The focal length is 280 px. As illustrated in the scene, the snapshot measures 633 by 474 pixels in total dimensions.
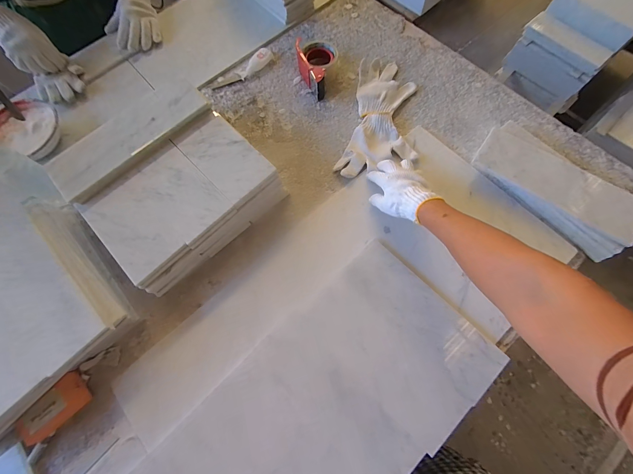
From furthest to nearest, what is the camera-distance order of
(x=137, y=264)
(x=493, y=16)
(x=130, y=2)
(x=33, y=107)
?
1. (x=493, y=16)
2. (x=130, y=2)
3. (x=33, y=107)
4. (x=137, y=264)

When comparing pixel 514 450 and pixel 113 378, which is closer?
pixel 113 378

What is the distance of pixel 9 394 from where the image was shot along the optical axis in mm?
433

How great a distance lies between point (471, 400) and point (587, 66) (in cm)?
132.9

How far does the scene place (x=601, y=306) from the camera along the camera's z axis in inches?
9.94

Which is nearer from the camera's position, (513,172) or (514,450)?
(513,172)

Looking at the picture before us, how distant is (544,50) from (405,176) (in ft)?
3.736

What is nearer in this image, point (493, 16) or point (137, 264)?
point (137, 264)

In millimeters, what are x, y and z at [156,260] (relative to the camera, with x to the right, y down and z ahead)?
(-262, 39, 464)

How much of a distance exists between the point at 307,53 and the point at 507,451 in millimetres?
1587

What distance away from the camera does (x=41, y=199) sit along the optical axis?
0.563 metres

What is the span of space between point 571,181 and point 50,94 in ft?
3.727

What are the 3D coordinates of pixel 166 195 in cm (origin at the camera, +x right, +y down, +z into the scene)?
(-26.4, -7.4, 50.0)

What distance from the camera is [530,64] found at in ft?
3.785

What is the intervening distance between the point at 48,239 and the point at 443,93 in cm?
85.6

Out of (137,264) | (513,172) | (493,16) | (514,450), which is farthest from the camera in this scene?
(493,16)

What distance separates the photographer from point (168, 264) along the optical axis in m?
0.472

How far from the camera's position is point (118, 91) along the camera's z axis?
2.205 ft

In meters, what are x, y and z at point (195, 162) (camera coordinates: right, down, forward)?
(-0.221, -0.136, 0.517)

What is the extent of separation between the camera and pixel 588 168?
610 millimetres

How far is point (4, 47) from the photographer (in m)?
0.606

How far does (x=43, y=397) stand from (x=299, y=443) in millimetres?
413

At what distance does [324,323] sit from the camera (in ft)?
1.643
